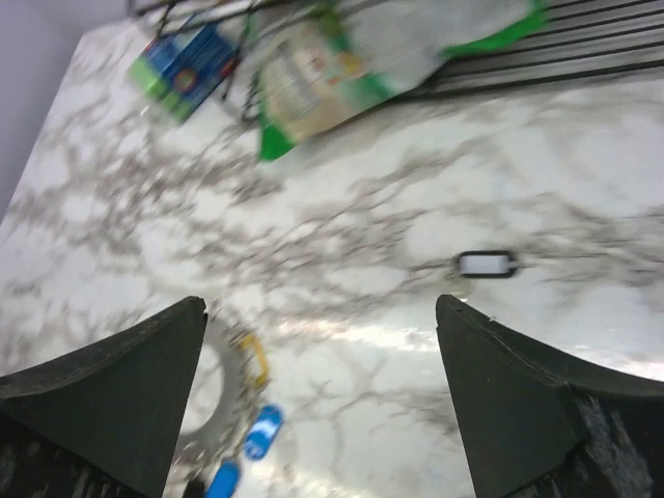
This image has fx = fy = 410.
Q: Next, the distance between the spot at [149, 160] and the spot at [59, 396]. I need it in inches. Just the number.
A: 20.9
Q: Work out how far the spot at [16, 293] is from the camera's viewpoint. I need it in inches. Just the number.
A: 22.8
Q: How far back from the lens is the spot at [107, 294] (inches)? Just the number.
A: 19.4
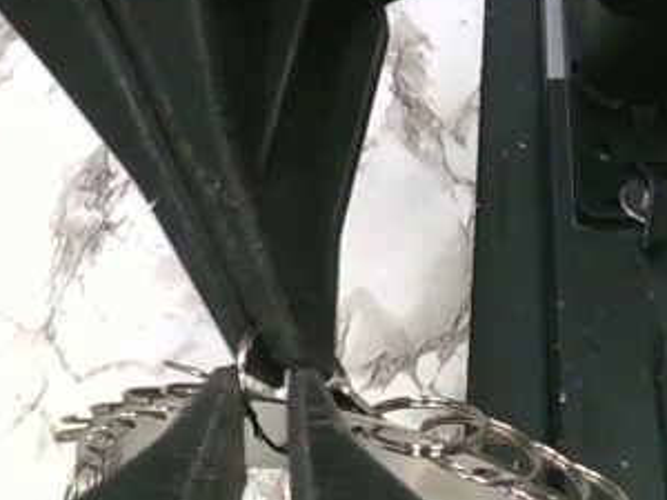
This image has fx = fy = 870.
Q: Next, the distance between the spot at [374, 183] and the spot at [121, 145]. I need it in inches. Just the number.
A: 12.5
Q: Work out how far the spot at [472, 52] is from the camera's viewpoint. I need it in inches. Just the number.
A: 20.4
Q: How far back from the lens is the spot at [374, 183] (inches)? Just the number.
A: 18.0
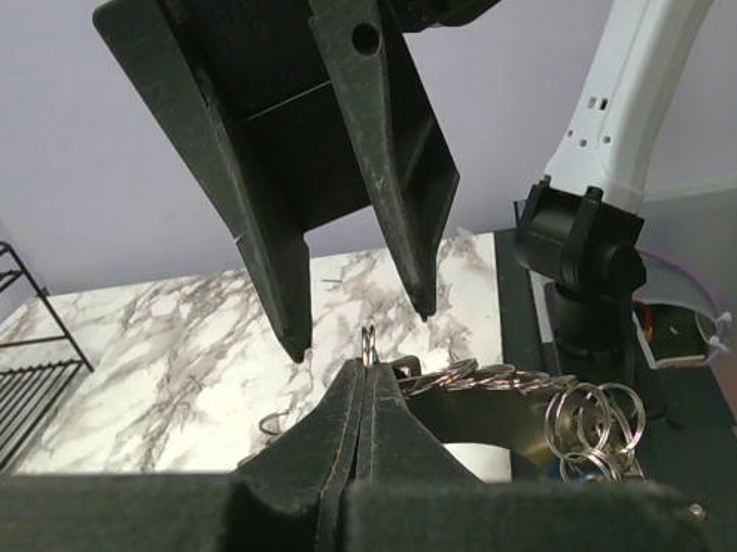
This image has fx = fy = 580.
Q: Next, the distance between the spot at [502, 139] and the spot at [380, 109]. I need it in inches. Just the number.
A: 23.3
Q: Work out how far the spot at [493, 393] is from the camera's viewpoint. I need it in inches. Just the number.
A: 6.2
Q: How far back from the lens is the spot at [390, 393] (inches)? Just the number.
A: 4.6
